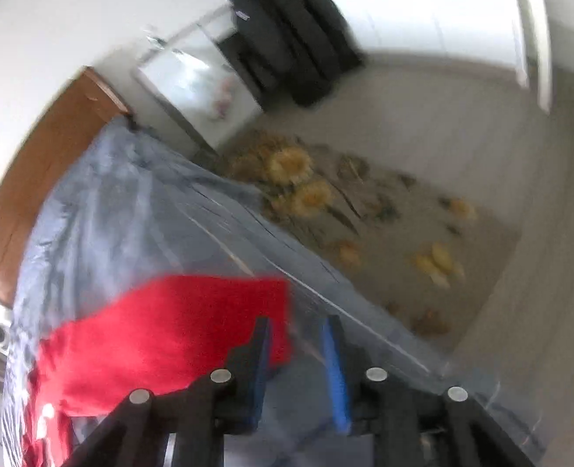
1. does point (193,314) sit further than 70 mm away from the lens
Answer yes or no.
yes
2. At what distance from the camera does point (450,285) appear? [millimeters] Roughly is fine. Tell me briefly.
I'd say 564 mm.
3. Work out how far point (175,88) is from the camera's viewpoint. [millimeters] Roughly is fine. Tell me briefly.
The depth is 1221 mm.
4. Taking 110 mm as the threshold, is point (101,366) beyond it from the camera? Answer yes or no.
yes
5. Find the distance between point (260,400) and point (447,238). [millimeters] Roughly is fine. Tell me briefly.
Around 718 mm.
